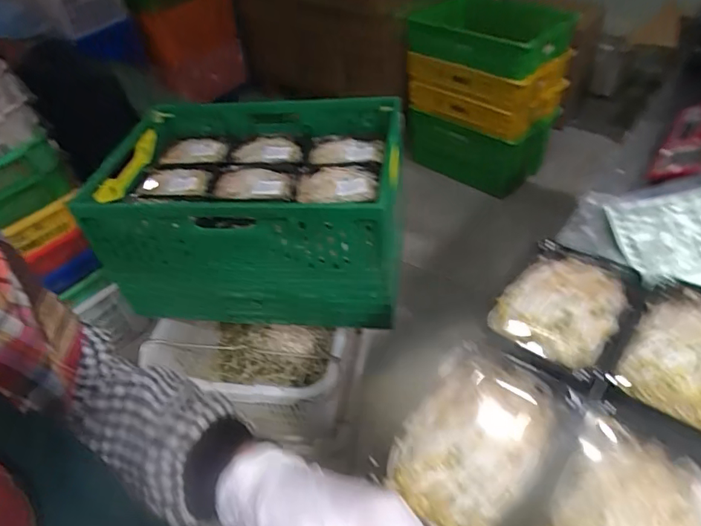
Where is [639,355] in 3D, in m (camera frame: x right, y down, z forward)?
(0.275, 0.088, 0.456)

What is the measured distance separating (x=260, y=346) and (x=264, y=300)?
0.900 feet

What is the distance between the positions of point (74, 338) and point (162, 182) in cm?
87.4

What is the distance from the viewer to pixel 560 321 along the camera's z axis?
48.6 cm

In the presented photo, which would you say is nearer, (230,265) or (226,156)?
(230,265)

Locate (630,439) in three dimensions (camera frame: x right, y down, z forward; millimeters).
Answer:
(233, 147, 400)

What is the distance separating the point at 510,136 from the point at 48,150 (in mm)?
1676

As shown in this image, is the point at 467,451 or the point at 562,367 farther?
the point at 562,367

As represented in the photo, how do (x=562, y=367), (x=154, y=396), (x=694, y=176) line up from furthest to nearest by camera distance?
(x=694, y=176)
(x=562, y=367)
(x=154, y=396)

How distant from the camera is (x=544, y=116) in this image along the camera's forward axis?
191.0 centimetres

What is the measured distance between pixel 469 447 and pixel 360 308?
1.966 feet

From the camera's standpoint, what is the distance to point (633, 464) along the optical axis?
15.03 inches

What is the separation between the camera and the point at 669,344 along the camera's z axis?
461mm

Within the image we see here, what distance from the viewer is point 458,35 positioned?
1881 millimetres

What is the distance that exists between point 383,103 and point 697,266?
68.3 centimetres

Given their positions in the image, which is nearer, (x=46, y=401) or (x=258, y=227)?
(x=46, y=401)

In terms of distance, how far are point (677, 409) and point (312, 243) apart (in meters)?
0.617

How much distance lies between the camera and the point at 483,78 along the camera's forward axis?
6.388 ft

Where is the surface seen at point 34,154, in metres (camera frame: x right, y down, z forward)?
(-0.905, -0.311, 1.377)

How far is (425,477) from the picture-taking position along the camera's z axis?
383 mm

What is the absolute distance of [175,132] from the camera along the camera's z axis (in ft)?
4.054

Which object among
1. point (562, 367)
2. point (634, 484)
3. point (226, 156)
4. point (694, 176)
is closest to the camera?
point (634, 484)

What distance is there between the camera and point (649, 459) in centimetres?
38.5
